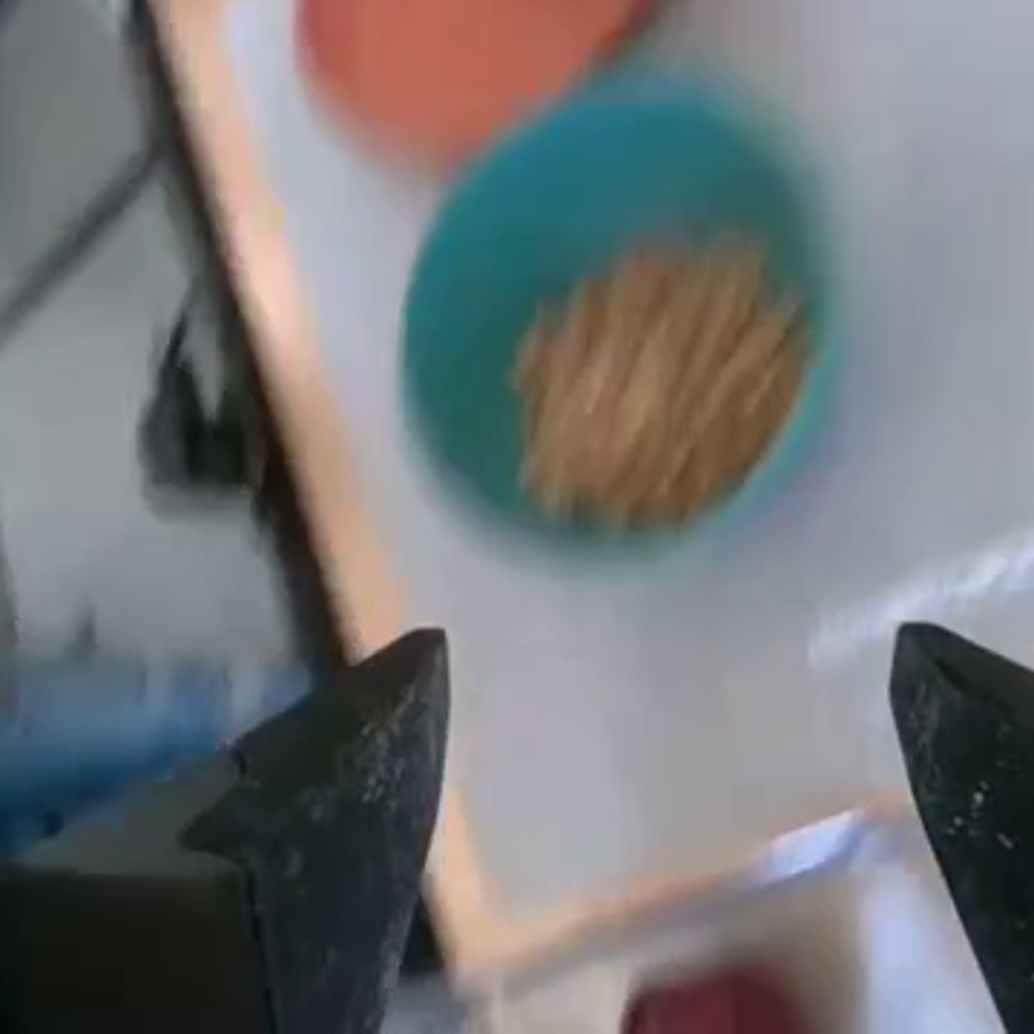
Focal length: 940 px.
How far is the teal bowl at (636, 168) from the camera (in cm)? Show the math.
Real size ≈ 14.9 cm
Edge pixels: (617, 76), (617, 550)
Size in pixels = 550 - 76 = 474 px
Depth = focal length * real size / size in pixels = 940 * 14.9 / 474 = 29.5 cm
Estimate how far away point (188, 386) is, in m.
0.451
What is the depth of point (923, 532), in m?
0.295
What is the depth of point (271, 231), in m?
0.476
